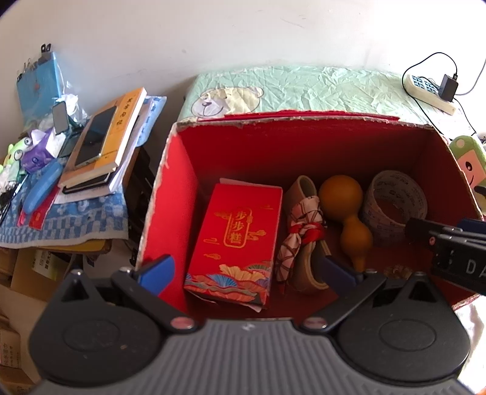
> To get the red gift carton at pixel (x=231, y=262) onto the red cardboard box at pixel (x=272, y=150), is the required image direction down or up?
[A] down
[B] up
[B] up
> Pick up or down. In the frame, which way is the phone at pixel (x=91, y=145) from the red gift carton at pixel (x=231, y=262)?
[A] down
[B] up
[B] up
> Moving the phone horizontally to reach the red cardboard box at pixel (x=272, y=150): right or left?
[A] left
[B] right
[B] right
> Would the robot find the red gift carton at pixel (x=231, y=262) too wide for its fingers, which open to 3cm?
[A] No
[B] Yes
[B] Yes
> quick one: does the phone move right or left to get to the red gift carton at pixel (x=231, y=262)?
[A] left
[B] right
[B] right
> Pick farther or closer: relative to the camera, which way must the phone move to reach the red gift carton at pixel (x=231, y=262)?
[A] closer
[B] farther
[A] closer
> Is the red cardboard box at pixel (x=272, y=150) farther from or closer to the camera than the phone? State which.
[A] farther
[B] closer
[B] closer
